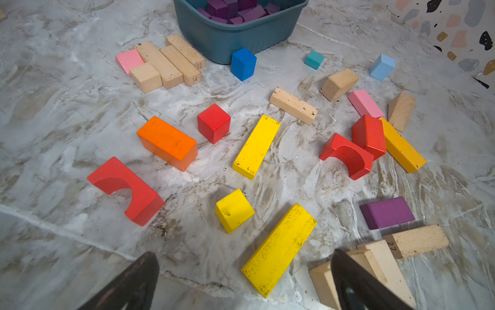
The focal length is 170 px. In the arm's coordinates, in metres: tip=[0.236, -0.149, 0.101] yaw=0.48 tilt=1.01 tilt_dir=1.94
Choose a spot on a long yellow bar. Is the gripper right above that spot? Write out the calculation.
Long yellow bar: pixel (406, 155)
Where the gripper would land: (228, 263)
Error right in the image ≈ 0.253 m
Error up in the image ≈ 0.130 m
Image right, in the arm's axes = (cos(yaw), sin(yaw)) = (cos(0.48), sin(0.48)) = (0.887, 0.462)
Image up, in the arm's axes = (-sin(yaw), cos(yaw)) = (-0.462, 0.887)
Move = error right × image right + error up × image up = 0.253 × (0.887, 0.462) + 0.130 × (-0.462, 0.887) = (0.164, 0.232) m
Goal = tip + move = (0.236, -0.149) + (0.164, 0.232) = (0.400, 0.083) m
Distance to move = √(0.164² + 0.232²) = 0.284 m
Lined up (within 0.02 m)? 0.284 ≥ 0.02, so no
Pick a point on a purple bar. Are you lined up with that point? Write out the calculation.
Purple bar: pixel (389, 212)
Where the gripper would land: (228, 263)
Error right in the image ≈ 0.190 m
Error up in the image ≈ 0.050 m
Image right, in the arm's axes = (cos(yaw), sin(yaw)) = (cos(0.48), sin(0.48)) = (0.887, 0.462)
Image up, in the arm's axes = (-sin(yaw), cos(yaw)) = (-0.462, 0.887)
Move = error right × image right + error up × image up = 0.190 × (0.887, 0.462) + 0.050 × (-0.462, 0.887) = (0.145, 0.132) m
Goal = tip + move = (0.236, -0.149) + (0.145, 0.132) = (0.381, -0.017) m
Distance to move = √(0.145² + 0.132²) = 0.196 m
Lined up (within 0.02 m)? 0.196 ≥ 0.02, so no
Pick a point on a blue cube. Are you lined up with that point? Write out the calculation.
Blue cube: pixel (384, 66)
Where the gripper would land: (228, 263)
Error right in the image ≈ 0.290 m
Error up in the image ≈ 0.319 m
Image right, in the arm's axes = (cos(yaw), sin(yaw)) = (cos(0.48), sin(0.48)) = (0.887, 0.462)
Image up, in the arm's axes = (-sin(yaw), cos(yaw)) = (-0.462, 0.887)
Move = error right × image right + error up × image up = 0.290 × (0.887, 0.462) + 0.319 × (-0.462, 0.887) = (0.110, 0.417) m
Goal = tip + move = (0.236, -0.149) + (0.110, 0.417) = (0.346, 0.268) m
Distance to move = √(0.110² + 0.417²) = 0.431 m
Lined up (within 0.02 m)? 0.431 ≥ 0.02, so no
